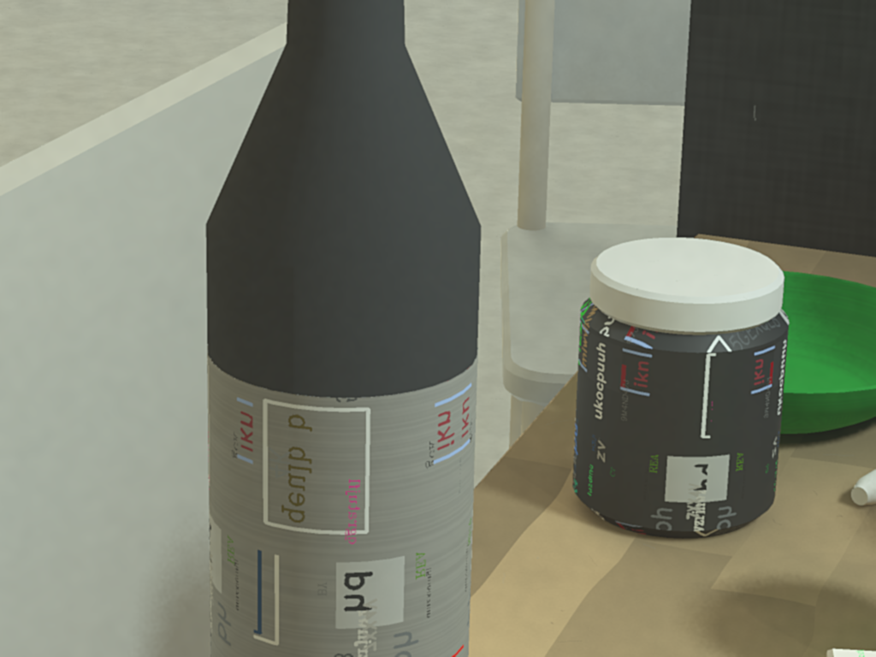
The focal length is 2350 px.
the jar near (680, 387) distance from the spot at (524, 91):
1.40 m
Euclidean the spot at (292, 532)–the spot at (306, 10):
0.14 m
estimated depth of the jar near (680, 387):
0.87 m
depth order the spot at (306, 10) vs the spot at (140, 227) - farther:
The spot at (140, 227)
